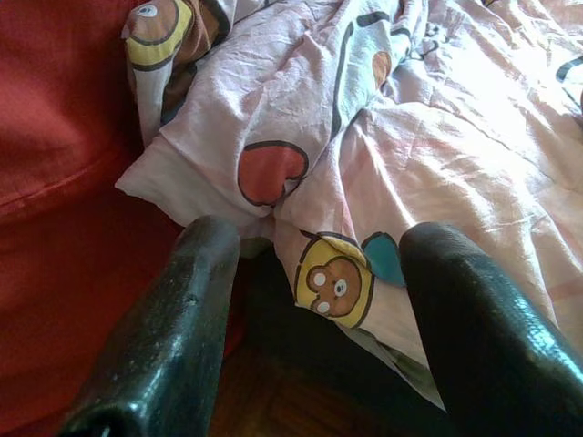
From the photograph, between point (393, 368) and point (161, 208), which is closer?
point (161, 208)

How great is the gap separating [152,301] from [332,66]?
0.891 ft

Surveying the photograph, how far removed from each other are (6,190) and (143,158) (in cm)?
8.0

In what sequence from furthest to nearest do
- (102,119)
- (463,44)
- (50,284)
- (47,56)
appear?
(463,44), (50,284), (102,119), (47,56)

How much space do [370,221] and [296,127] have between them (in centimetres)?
9.3

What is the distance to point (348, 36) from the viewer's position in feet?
1.03

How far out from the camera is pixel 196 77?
26.2 centimetres

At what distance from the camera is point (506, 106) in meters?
0.36

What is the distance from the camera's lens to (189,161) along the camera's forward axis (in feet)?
0.85

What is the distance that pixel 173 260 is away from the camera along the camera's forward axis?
76mm

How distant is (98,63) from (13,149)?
0.08m

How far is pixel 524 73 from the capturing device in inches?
16.29

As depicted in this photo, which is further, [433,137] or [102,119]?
[433,137]

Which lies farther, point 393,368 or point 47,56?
point 393,368

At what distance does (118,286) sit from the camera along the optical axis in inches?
14.39

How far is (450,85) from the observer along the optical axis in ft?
1.21

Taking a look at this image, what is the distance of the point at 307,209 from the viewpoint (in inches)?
11.68

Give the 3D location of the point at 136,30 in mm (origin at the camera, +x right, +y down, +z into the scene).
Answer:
(-95, -114, 222)

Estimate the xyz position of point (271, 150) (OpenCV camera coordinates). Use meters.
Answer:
(-0.015, -0.051, 0.278)

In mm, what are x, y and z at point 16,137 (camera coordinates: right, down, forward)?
(-149, -44, 198)

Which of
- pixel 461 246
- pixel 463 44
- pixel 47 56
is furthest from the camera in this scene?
pixel 463 44

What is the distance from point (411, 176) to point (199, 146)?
167 mm

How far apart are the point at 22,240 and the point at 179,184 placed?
114 millimetres
